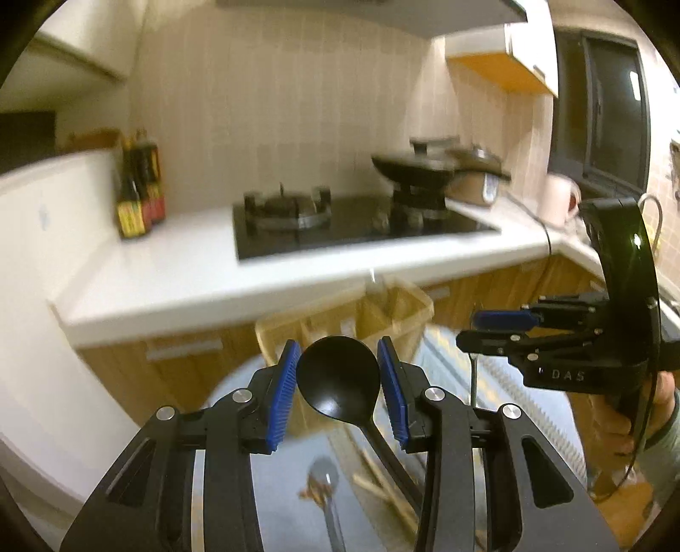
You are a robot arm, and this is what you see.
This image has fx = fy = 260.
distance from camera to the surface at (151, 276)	368 mm
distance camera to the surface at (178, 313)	318 mm
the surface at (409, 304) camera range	309 mm
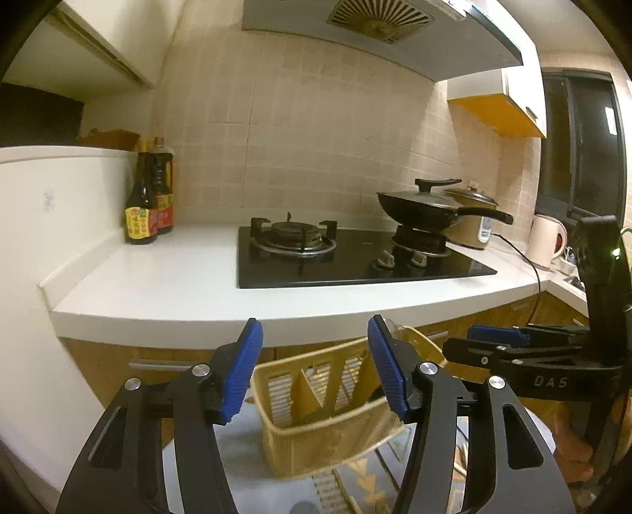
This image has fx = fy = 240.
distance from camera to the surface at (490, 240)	1134 mm
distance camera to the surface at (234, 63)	595 mm
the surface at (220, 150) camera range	707 mm
